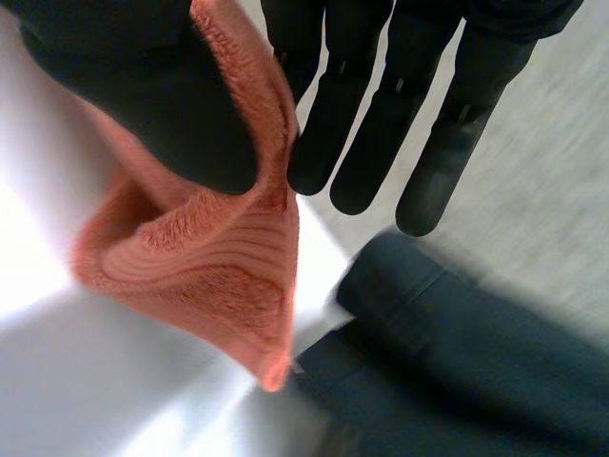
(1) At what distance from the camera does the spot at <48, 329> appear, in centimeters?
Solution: Close to 19.1 centimeters.
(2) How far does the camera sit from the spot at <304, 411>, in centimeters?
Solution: It's roughly 30.4 centimeters from the lens.
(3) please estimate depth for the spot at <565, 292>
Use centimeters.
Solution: Somewhere near 52.1 centimeters.
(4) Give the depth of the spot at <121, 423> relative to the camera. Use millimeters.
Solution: Somewhere near 192 millimeters.
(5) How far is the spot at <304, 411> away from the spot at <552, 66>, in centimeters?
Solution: Approximately 51.4 centimeters.
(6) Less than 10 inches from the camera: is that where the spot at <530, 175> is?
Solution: no
